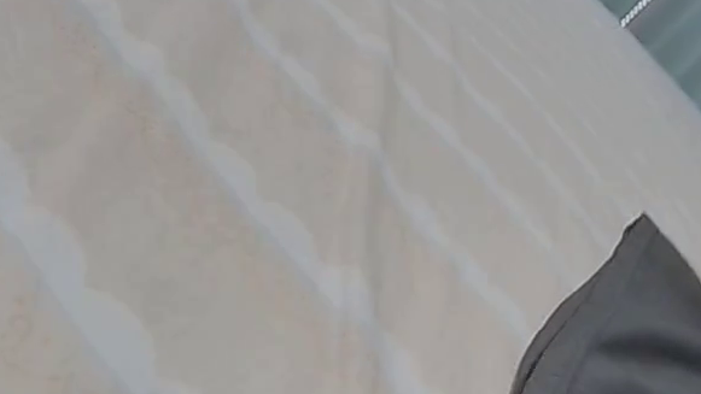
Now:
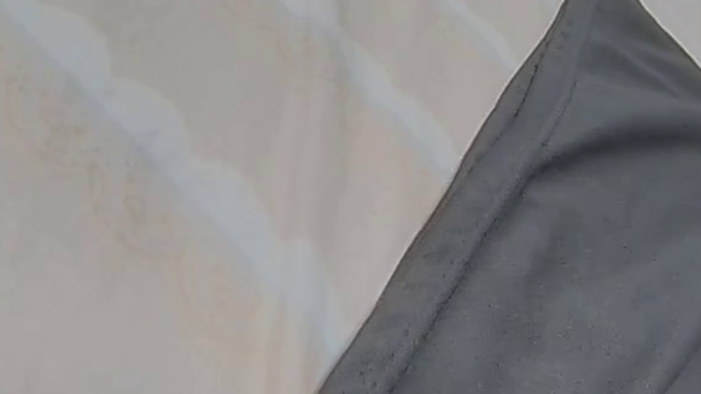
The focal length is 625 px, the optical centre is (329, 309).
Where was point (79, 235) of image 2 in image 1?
out of view
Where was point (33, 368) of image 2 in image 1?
out of view
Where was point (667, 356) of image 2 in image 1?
out of view
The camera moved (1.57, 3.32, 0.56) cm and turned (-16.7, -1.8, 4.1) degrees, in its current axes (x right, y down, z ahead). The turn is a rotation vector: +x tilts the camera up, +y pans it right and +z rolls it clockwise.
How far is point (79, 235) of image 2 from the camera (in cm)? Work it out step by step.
Same point in image 1: out of view, so can't triangulate
Estimated depth ≈ 12.9 cm
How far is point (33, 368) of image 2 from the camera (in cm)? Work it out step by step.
Same point in image 1: out of view, so can't triangulate
Estimated depth ≈ 11.9 cm
